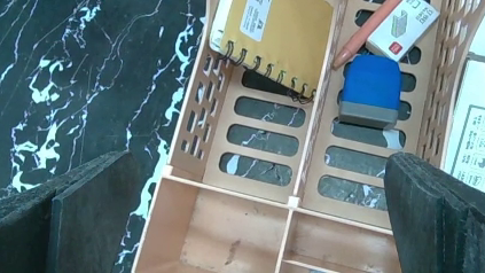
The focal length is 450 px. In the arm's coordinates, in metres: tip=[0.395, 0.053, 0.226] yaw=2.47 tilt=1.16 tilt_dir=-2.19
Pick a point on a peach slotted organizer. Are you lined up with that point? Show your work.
Peach slotted organizer: pixel (227, 215)
Where the gripper would land if lowered straight down: (284, 195)
Error right in the image ~ -0.050 m
Error up in the image ~ -0.006 m
Image right, in the arm's axes = (cos(yaw), sin(yaw)) = (cos(2.47), sin(2.47)) = (-0.783, 0.622)
Image up, in the arm's axes = (-sin(yaw), cos(yaw)) = (-0.622, -0.783)
Move = error right * image right + error up * image up = -0.050 * (-0.783, 0.622) + (-0.006) * (-0.622, -0.783) = (0.043, -0.026) m
New position = tip + move = (0.395, 0.053) + (0.043, -0.026) = (0.438, 0.027) m
Length of the move = sqrt(0.043**2 + (-0.026)**2) = 0.050 m
Lined up (within 0.02 m)? 0.050 >= 0.02, so no
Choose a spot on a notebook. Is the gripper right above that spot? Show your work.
Notebook: pixel (271, 25)
Where the gripper would land if lowered straight down: (284, 195)
Error right in the image ~ -0.009 m
Error up in the image ~ 0.121 m
Image right, in the arm's axes = (cos(yaw), sin(yaw)) = (cos(2.47), sin(2.47)) = (-0.783, 0.622)
Image up, in the arm's axes = (-sin(yaw), cos(yaw)) = (-0.622, -0.783)
Move = error right * image right + error up * image up = -0.009 * (-0.783, 0.622) + 0.121 * (-0.622, -0.783) = (-0.068, -0.100) m
New position = tip + move = (0.395, 0.053) + (-0.068, -0.100) = (0.327, -0.047) m
Length of the move = sqrt((-0.068)**2 + (-0.100)**2) = 0.121 m
Lined up (within 0.02 m)? 0.121 >= 0.02, so no
